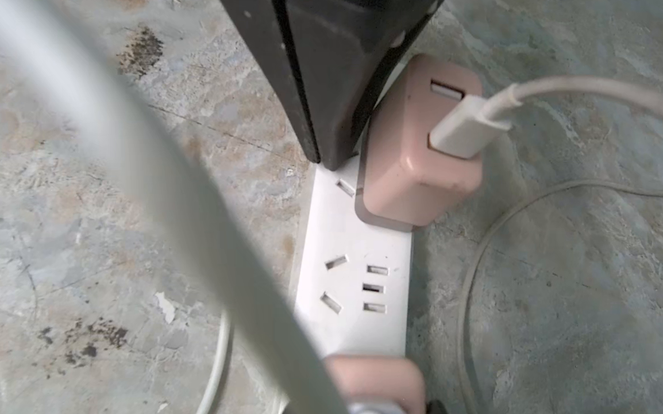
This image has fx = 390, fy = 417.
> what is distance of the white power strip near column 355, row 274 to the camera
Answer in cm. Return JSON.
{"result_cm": 13.6}
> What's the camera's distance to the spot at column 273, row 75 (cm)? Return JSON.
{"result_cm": 12.2}
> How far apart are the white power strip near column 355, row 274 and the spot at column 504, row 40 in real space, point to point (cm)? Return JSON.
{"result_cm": 16.8}
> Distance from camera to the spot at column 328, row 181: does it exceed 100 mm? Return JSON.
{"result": true}
